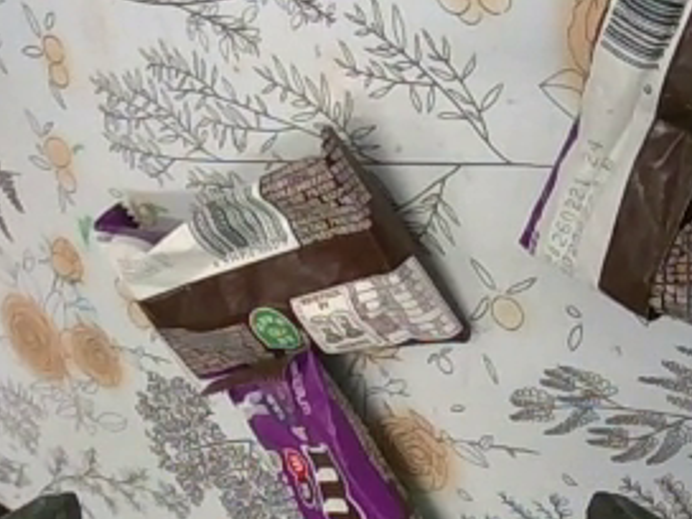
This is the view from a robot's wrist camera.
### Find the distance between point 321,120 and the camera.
26.4 cm.

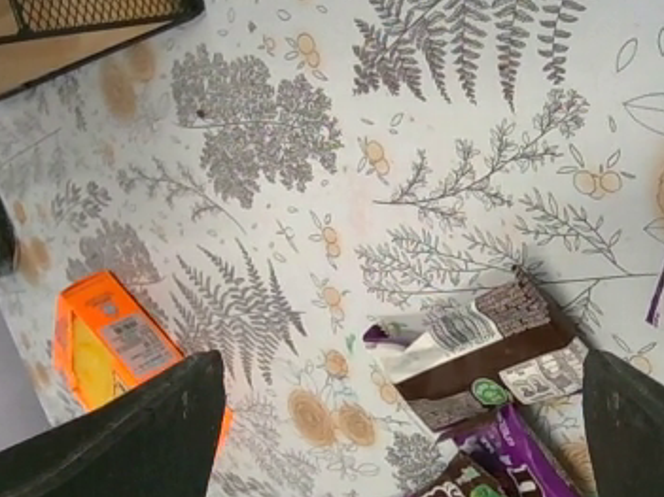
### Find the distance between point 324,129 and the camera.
36.2 cm.

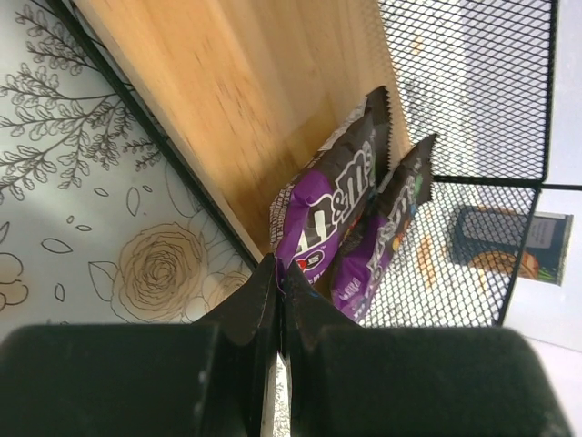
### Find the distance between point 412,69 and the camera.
28.1 cm.

